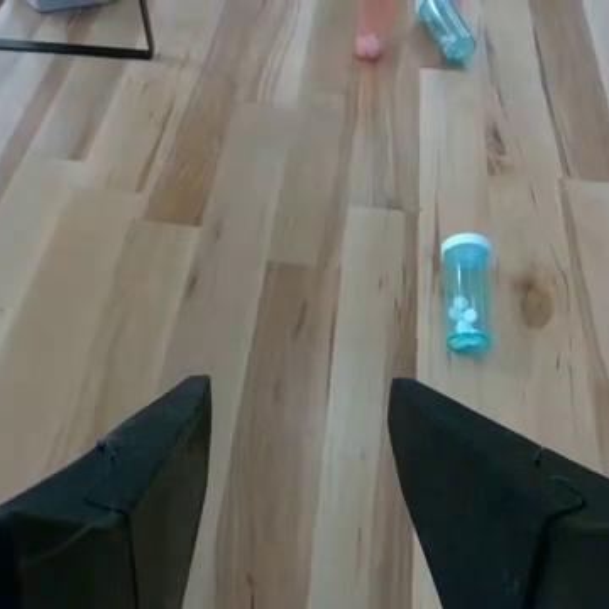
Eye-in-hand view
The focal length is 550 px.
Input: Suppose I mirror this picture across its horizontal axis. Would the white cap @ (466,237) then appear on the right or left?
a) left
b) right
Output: b
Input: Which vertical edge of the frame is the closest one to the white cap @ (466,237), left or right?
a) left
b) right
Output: b
